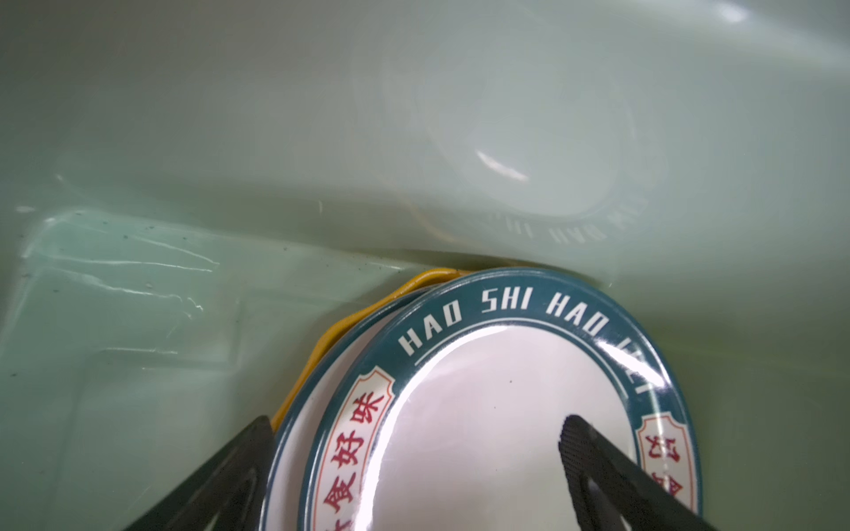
1. Quick check: is the larger lettered plate at <515, 349> within 4 in of the fingertips on the gripper, as the crow flies? Answer yes or no.
yes
2. Need to move the gripper away from the white green-rimmed plate at <299, 425> — which way sideways should it go?
right
3. Is 1 in forward too far, in the sense that the gripper's fingertips would go past the white green-rimmed plate at <299, 425>? Answer yes or no.
yes
